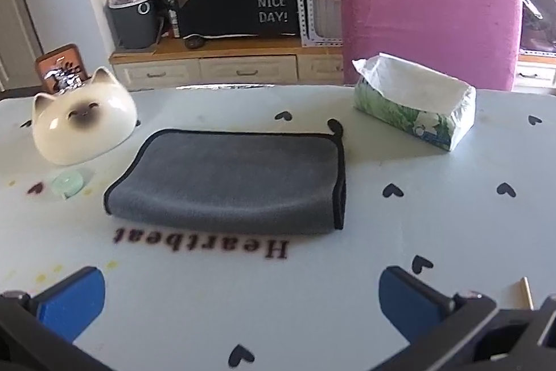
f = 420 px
Query: Because of the white cat-shaped ceramic bowl at (79, 123), which side of the frame is the safe lane, right or left? Return JSON.
Result: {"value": "right"}
Query: If the photo were mistakenly rotated 180 degrees and then flipped left-to-right, which side of centre would the white cat-shaped ceramic bowl at (79, 123) be on, right or left? Return JSON.
Result: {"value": "left"}
